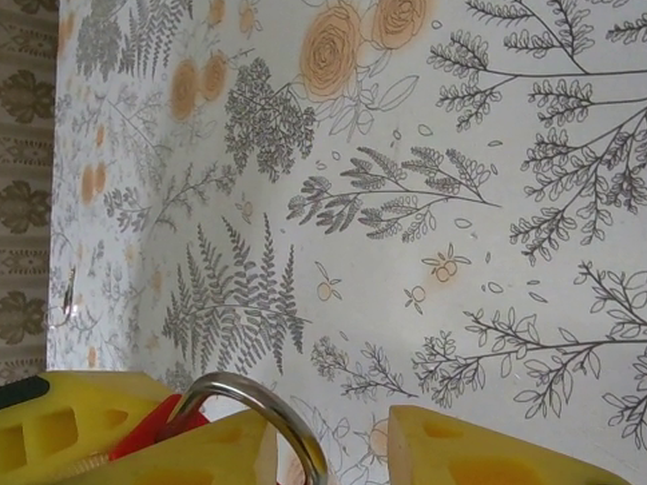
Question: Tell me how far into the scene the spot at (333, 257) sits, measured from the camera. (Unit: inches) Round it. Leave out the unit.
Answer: 9

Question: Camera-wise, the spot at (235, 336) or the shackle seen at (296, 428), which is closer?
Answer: shackle seen at (296, 428)

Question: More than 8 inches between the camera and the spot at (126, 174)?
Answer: Yes.

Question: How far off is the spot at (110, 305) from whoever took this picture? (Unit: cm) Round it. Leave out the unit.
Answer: 44

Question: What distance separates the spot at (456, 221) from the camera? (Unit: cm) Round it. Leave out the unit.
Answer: 17

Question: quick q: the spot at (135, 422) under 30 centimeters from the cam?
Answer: Yes.

